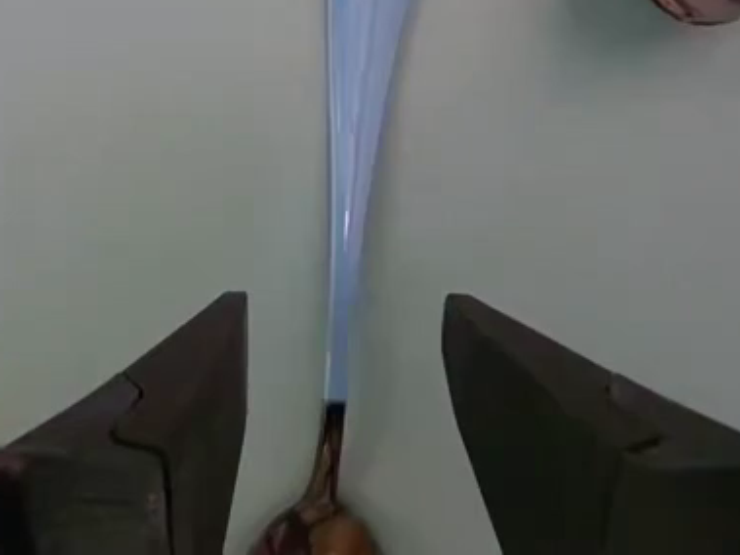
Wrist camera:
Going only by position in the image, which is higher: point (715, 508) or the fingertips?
the fingertips
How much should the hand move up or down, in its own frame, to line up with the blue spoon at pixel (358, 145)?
up: 0.02 meters
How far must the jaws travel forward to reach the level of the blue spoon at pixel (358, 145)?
0.03 meters
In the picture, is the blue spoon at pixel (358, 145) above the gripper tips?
yes
